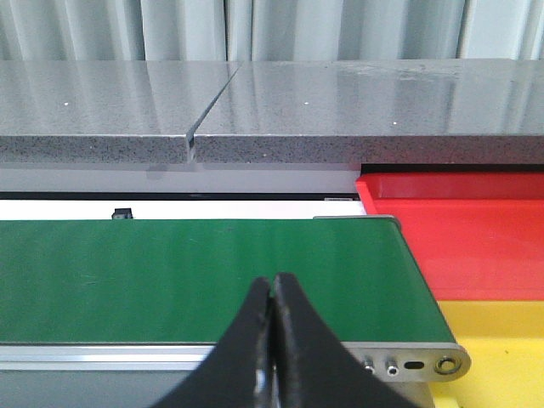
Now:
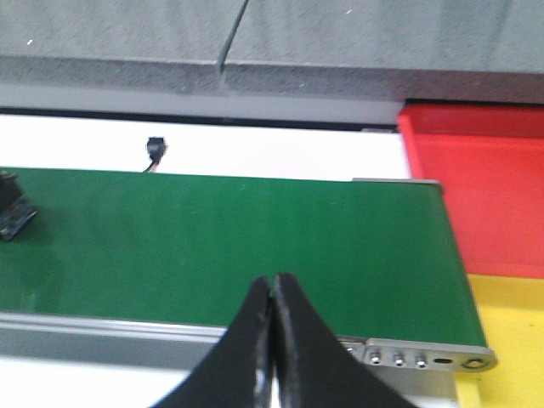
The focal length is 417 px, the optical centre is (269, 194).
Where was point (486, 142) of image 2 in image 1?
[441, 203]
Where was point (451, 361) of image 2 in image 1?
[423, 365]
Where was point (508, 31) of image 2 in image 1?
[445, 112]
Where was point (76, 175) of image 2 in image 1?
[36, 223]
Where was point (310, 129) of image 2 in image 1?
[276, 200]
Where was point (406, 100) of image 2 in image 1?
[362, 167]
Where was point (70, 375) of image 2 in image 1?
out of view
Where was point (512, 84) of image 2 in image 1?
[453, 147]
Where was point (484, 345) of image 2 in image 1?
[453, 341]
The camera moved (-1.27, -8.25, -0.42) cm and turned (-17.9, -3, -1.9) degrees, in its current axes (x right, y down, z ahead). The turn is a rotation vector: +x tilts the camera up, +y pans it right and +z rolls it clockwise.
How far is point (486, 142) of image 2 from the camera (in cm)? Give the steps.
Match in image 1: (441, 203)
Lens distortion: small
With the camera's turn undone = (441, 203) rotated by (17.9, 3, 1.9) degrees = (477, 74)
Shift in y = 74 − 142 = -68 px
Pixels from centre = 74 − 194 = -120 px
Depth = (focal length × move down − pixels from centre × move ahead) / shift = (417 × (-8.25) − (-120) × (-0.42)) / (-68) = (-3440.25 − 50.4) / (-68) = -3490.65 / (-68) = 51.3 cm
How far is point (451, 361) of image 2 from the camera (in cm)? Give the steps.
Match in image 1: (423, 365)
Lens distortion: small
With the camera's turn undone = (423, 365) rotated by (17.9, 3, 1.9) degrees = (432, 233)
Shift in y = 233 − 361 = -128 px
Pixels from centre = 233 − 194 = 39 px
Depth = (focal length × move down − pixels from centre × move ahead) / shift = (417 × (-8.25) − 39 × (-0.42)) / (-128) = (-3440.25 − (-16.38)) / (-128) = -3423.87 / (-128) = 26.7 cm
